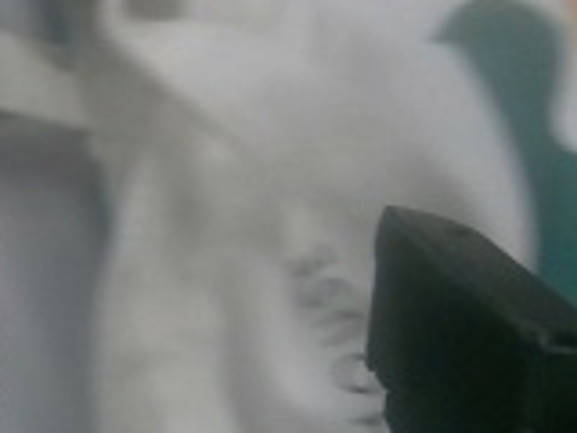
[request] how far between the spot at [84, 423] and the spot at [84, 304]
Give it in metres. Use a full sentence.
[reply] The vector from the spot at [84, 423] to the spot at [84, 304] has a length of 0.04 m.
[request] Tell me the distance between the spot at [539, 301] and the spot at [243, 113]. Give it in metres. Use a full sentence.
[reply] The spot at [539, 301] and the spot at [243, 113] sit about 0.13 m from each other.
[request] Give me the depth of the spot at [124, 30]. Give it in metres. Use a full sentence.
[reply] The estimated depth of the spot at [124, 30] from the camera is 0.20 m.
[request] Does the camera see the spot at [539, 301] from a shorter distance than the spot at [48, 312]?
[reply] yes
